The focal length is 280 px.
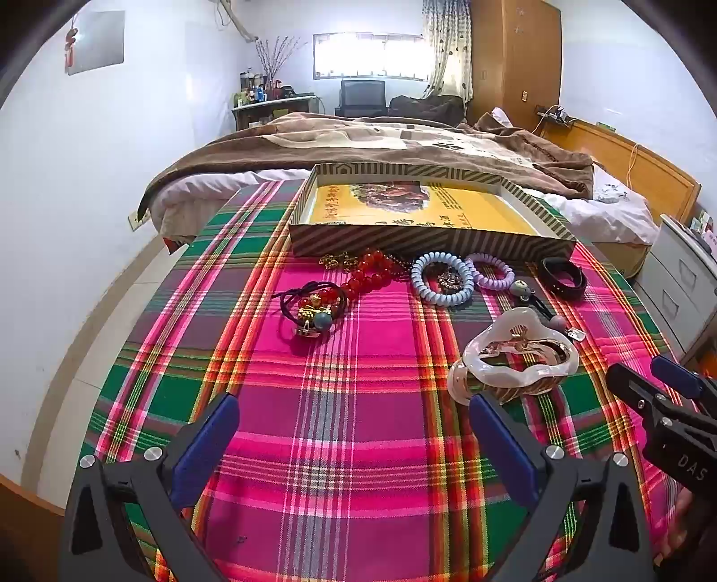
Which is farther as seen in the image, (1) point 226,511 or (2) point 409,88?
(2) point 409,88

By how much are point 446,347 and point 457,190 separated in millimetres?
332

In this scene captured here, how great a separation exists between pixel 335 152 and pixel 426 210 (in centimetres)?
55.7

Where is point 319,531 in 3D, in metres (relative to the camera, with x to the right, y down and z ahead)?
(-0.017, 0.104, 0.100)

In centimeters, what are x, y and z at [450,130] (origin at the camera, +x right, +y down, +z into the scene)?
(66.5, -129.3, 154.3)

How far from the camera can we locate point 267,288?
227 millimetres

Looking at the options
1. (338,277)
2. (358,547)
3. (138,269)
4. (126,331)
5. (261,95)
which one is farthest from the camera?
(261,95)

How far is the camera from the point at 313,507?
0.11 metres

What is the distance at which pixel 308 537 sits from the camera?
3.85 inches

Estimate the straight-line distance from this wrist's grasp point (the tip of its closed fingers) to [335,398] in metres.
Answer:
0.03

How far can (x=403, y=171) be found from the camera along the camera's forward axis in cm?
40.3

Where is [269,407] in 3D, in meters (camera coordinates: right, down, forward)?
(-0.050, 0.055, 0.150)

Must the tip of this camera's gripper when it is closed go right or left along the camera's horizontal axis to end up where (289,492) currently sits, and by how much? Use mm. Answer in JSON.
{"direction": "left", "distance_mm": 33}

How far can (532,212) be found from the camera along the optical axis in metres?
0.33

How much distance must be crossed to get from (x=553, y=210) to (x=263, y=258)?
19.76 inches

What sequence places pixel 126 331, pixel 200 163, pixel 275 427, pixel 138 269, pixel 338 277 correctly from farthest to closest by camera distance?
pixel 138 269, pixel 126 331, pixel 200 163, pixel 338 277, pixel 275 427

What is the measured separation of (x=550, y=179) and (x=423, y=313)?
1.03m

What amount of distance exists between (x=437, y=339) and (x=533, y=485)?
0.450ft

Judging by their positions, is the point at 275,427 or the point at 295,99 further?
the point at 295,99

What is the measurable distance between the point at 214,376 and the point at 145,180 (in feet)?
5.21

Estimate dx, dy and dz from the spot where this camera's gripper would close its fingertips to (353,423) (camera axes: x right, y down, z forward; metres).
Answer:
(-0.001, 0.026, 0.013)

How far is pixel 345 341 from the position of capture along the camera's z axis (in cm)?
18.6

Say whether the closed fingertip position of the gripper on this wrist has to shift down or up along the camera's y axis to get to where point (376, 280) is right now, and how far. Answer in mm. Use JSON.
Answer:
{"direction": "up", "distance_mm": 62}

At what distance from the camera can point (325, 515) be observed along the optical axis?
0.11m

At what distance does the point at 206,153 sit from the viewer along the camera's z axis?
2.103 ft

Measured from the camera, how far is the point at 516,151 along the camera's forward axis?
120.1cm
